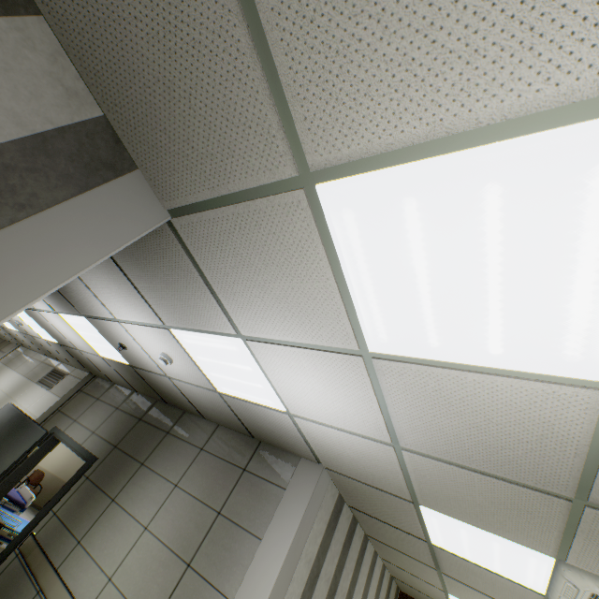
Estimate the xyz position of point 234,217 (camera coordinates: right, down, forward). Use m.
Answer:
(-0.33, -0.41, 1.50)

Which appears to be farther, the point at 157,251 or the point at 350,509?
the point at 350,509

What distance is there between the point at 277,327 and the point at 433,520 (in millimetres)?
2508

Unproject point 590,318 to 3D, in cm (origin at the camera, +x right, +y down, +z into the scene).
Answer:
(98, 6, 101)

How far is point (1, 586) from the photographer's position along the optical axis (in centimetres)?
353

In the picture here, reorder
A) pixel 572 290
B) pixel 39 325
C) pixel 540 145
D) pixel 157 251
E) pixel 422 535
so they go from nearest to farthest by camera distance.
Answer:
pixel 540 145 < pixel 572 290 < pixel 157 251 < pixel 422 535 < pixel 39 325

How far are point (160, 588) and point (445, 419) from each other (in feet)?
10.8

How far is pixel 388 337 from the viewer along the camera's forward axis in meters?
1.53

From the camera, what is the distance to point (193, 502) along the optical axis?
3.52 m

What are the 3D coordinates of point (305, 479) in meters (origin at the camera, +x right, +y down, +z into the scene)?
(0.07, 1.95, 3.24)

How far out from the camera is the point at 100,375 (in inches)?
251

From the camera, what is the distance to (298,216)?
1.31 meters

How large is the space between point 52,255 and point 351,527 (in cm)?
456

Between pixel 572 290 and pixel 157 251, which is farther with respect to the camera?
pixel 157 251

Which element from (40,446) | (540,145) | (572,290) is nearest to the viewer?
(540,145)

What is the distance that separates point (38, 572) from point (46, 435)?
269cm

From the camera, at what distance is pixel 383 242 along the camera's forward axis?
3.93ft

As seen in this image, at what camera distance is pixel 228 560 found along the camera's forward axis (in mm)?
2916

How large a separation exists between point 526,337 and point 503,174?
0.66 meters

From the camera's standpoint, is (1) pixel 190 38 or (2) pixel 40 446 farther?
(2) pixel 40 446

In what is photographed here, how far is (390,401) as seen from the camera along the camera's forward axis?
6.17 feet

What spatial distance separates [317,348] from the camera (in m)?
1.91

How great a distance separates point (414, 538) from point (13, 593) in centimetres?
460
